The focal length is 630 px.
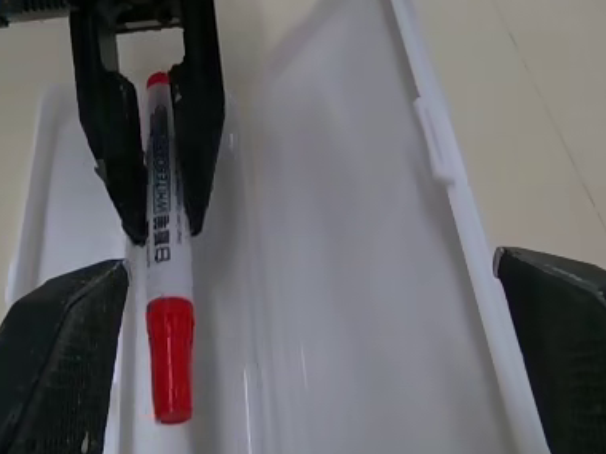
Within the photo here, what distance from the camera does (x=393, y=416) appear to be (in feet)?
0.548

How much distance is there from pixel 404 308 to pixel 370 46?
0.295ft

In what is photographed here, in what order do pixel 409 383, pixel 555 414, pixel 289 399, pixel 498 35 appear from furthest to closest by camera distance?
1. pixel 498 35
2. pixel 289 399
3. pixel 409 383
4. pixel 555 414

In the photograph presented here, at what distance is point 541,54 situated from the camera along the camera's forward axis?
363 mm

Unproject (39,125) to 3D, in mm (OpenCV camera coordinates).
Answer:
(-111, -43, 255)

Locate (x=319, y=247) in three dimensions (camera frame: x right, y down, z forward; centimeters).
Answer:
(0.6, 0.7, 21.7)

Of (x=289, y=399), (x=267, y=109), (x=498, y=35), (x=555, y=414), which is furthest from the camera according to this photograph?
(x=498, y=35)

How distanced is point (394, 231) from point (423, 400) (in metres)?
0.046

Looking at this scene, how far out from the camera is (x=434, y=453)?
5.94 inches

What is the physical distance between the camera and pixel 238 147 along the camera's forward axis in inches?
10.65

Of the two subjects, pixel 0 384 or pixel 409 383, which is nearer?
pixel 0 384

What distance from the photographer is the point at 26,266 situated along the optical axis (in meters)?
0.222

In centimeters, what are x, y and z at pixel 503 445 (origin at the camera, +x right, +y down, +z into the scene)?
(4.1, 4.5, 13.3)

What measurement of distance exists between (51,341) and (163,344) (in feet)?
0.350

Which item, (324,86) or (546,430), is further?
(324,86)

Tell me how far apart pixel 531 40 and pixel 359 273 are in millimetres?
243

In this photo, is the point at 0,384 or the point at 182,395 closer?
the point at 0,384

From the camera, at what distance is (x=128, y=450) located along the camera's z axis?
0.655 ft

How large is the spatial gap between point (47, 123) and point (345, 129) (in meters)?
0.130

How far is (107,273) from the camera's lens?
93 millimetres

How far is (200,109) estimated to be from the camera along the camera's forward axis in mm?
182

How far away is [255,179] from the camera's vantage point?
264mm

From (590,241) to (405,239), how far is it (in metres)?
0.162
